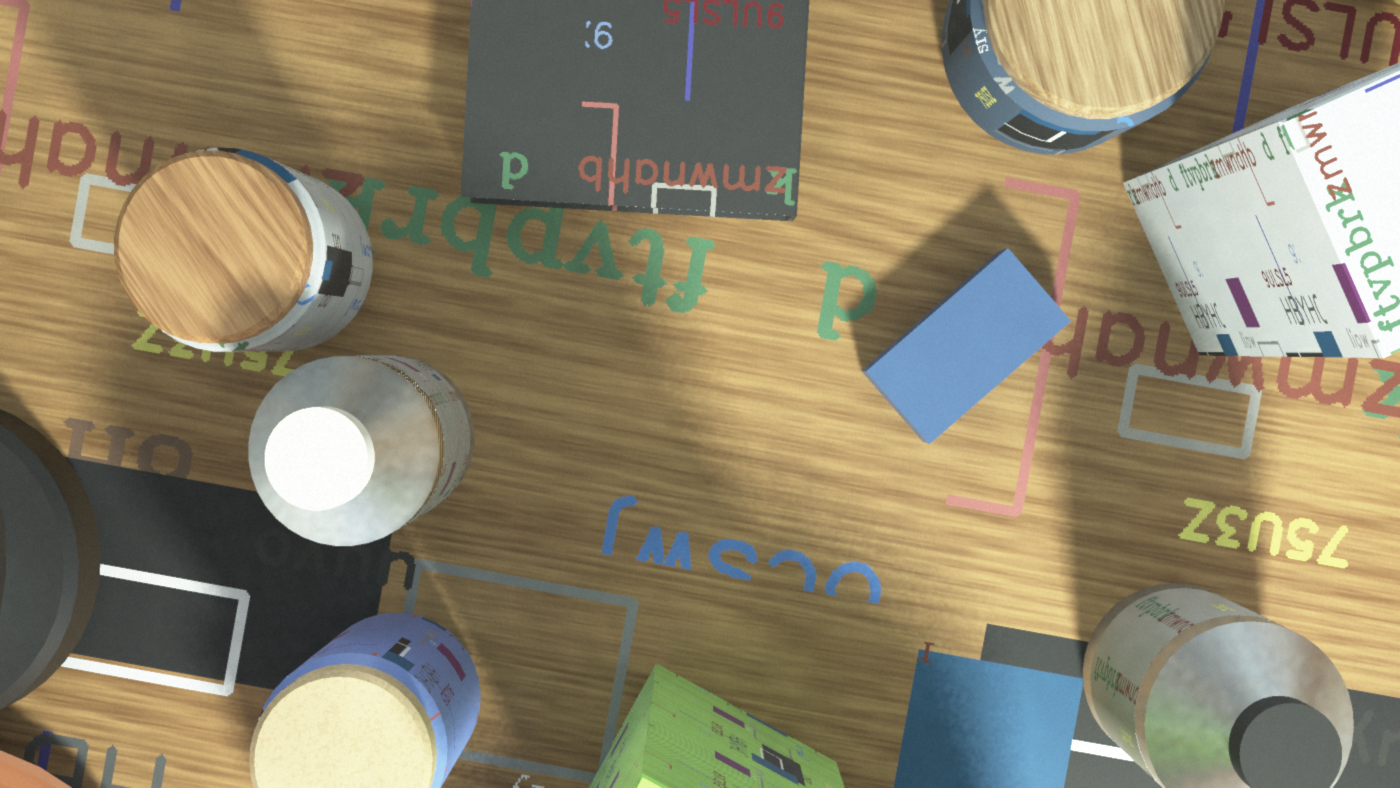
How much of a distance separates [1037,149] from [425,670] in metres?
0.281

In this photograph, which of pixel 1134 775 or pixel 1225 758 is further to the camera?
pixel 1134 775

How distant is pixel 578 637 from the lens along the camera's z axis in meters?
0.760

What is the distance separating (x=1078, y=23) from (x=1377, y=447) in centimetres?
21.6

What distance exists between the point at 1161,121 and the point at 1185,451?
0.120 m

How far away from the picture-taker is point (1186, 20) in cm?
65.0

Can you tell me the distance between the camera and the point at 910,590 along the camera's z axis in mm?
760

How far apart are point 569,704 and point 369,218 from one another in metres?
0.191

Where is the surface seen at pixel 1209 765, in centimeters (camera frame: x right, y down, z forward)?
(15.5, 11.3, 63.5)

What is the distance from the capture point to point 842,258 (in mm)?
757

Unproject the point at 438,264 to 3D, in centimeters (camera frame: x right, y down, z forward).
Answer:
(-9.5, -4.7, 75.7)

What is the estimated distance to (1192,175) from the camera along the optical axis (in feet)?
2.164

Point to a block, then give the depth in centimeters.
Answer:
(966, 345), 73.4 centimeters

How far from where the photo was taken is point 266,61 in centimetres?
75.6

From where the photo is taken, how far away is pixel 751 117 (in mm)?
724

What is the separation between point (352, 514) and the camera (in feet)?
2.083

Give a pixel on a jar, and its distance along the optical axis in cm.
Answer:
[241,253], 63.7 cm

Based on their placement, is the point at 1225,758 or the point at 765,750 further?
the point at 765,750

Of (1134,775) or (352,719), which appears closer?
(352,719)
